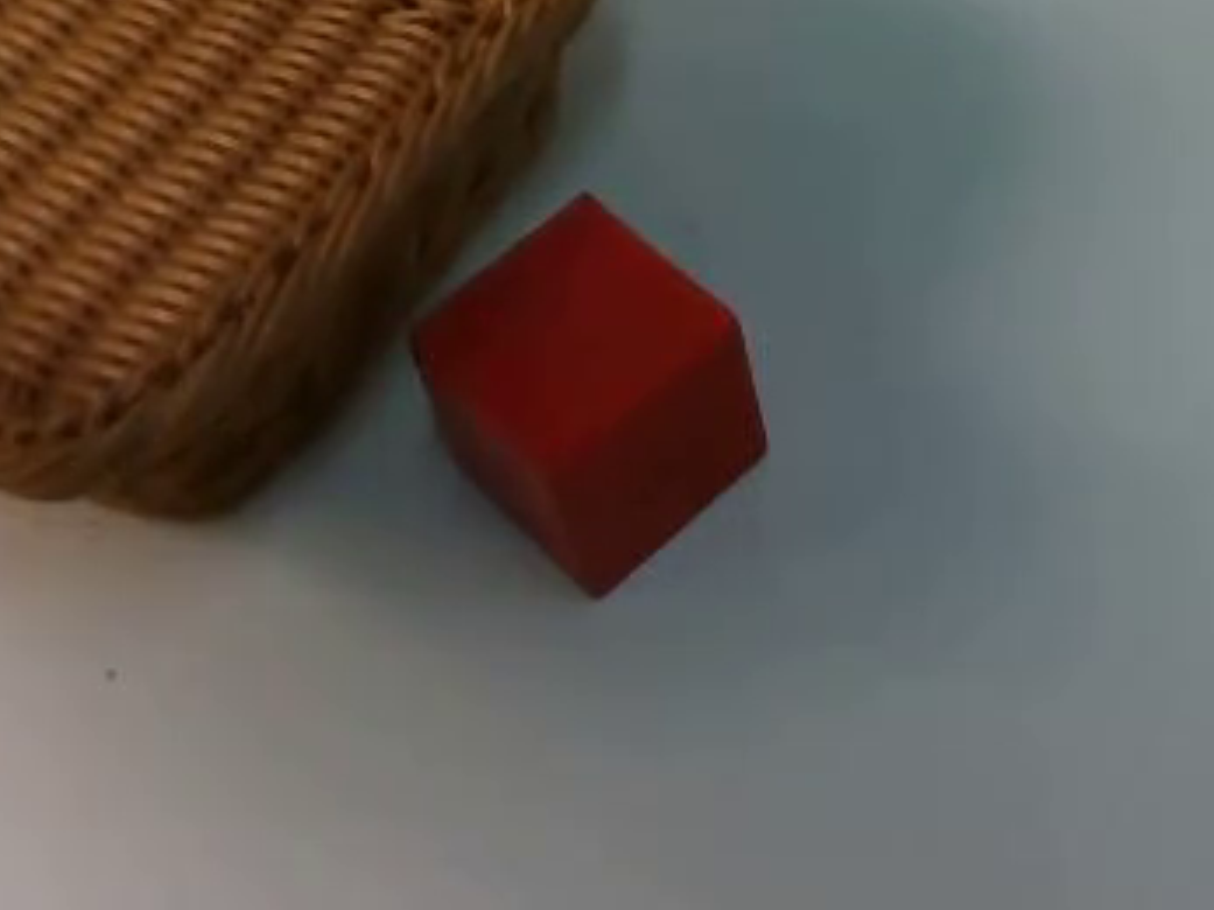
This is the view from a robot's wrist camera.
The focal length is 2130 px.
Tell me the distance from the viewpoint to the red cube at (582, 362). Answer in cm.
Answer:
It's 41.4 centimetres away.
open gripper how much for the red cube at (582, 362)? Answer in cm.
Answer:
Around 6.2 centimetres across.
